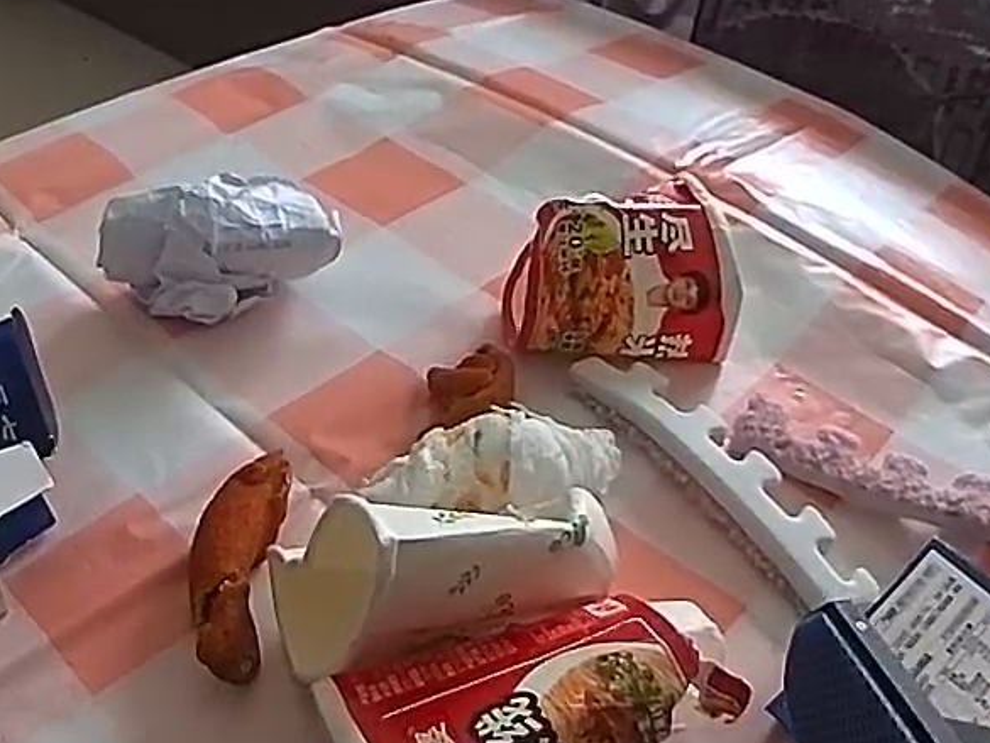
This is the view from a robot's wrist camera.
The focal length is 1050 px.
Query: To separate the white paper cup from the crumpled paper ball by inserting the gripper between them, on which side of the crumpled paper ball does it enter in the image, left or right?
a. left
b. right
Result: b. right
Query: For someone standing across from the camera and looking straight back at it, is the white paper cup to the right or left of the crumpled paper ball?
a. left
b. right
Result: a. left
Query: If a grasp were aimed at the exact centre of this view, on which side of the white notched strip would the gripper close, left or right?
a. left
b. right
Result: a. left
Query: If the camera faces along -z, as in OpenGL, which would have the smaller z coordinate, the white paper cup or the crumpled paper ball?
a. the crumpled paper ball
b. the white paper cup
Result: a. the crumpled paper ball
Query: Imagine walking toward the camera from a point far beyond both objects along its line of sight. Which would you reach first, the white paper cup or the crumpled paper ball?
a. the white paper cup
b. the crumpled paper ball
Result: b. the crumpled paper ball
